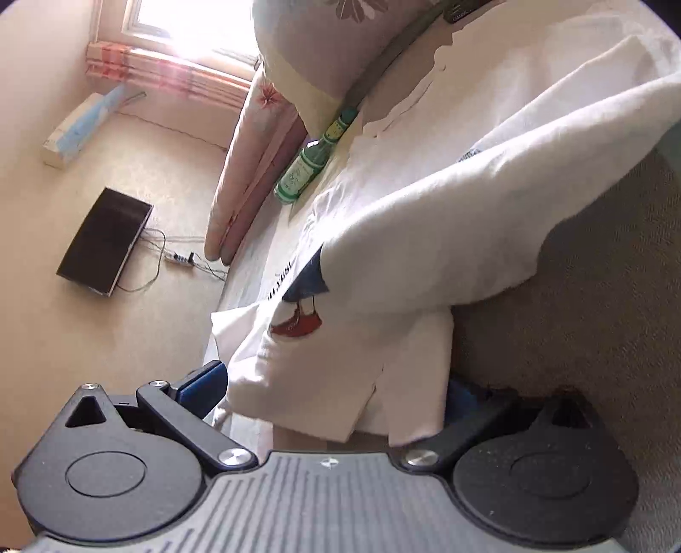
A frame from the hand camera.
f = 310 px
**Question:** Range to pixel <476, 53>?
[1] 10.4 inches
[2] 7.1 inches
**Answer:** 2

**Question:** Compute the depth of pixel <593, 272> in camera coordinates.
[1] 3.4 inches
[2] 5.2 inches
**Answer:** 1

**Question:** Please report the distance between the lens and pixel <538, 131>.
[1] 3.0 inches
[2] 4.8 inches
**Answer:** 1

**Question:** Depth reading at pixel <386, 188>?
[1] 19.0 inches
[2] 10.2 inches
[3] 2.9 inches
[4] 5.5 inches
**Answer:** 2

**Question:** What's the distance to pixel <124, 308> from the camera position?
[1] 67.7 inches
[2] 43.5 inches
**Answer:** 1

